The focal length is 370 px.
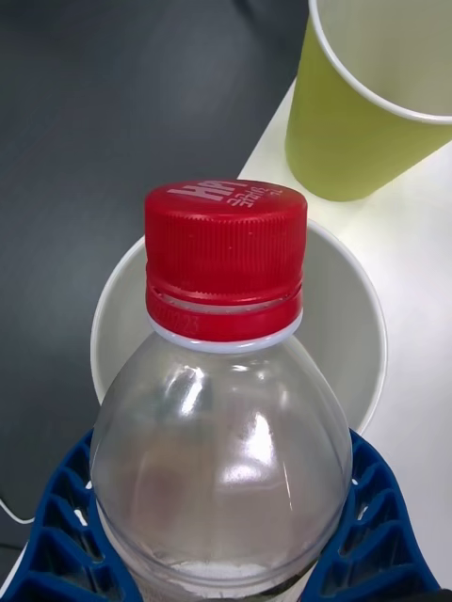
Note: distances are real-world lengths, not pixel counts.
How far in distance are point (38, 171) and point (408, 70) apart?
1.21 m

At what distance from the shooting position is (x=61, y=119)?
1.27 meters

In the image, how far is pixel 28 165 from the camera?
125.7 centimetres

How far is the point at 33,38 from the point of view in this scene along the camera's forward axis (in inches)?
51.34

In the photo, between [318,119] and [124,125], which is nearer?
[318,119]

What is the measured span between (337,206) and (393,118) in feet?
0.74

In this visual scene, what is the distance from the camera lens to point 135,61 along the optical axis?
1.29 metres

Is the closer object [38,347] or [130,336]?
[130,336]

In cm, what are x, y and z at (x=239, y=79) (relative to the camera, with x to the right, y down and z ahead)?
(5.4, -78.0, 128.2)

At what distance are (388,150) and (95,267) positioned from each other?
1.05 metres

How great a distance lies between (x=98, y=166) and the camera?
1.25m

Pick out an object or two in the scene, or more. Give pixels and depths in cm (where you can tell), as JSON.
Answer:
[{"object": "plastic bottle", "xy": [222, 415]}, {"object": "gray bin", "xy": [372, 329], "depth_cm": 27.0}]

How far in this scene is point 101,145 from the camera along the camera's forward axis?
1261 millimetres

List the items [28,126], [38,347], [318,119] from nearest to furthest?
[318,119] < [38,347] < [28,126]

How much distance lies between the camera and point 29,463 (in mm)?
1154

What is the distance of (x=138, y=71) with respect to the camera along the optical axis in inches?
50.71

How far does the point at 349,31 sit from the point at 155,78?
1.08m

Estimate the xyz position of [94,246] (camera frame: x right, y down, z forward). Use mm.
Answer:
(-430, -185, 1225)
